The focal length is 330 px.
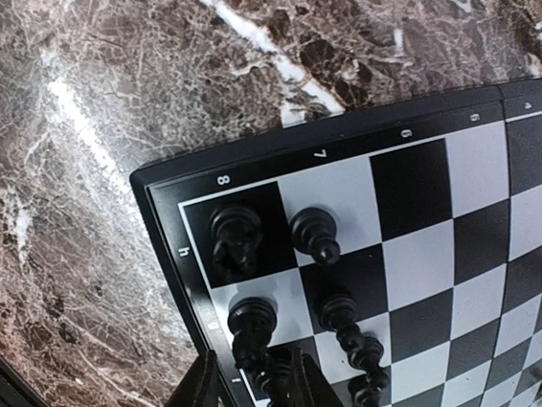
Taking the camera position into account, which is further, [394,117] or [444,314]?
[444,314]

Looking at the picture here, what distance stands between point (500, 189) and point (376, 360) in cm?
8.6

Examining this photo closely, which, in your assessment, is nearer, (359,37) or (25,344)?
(359,37)

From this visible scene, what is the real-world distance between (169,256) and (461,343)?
140 mm

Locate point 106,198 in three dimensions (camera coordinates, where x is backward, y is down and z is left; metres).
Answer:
(-0.116, -0.002, 0.063)

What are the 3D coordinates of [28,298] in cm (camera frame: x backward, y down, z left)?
(-12.4, 4.7, 11.7)

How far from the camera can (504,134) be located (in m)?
0.107

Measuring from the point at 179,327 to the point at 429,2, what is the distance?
0.175 m

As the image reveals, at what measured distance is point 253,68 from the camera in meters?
0.109

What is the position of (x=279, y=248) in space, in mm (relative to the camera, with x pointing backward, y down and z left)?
(-110, 15, -3)

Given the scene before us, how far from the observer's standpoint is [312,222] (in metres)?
0.102

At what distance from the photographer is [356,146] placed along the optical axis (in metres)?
0.103

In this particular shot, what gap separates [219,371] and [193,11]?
0.460 ft

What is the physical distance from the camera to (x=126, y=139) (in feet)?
0.365

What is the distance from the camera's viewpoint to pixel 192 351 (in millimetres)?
139

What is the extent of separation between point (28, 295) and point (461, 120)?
20.2 cm

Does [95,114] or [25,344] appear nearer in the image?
[95,114]

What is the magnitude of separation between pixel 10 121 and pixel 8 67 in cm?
2.3

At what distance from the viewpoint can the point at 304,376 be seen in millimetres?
78

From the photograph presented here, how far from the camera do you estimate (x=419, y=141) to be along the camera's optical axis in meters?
0.105

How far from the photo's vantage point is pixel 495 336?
0.136 meters
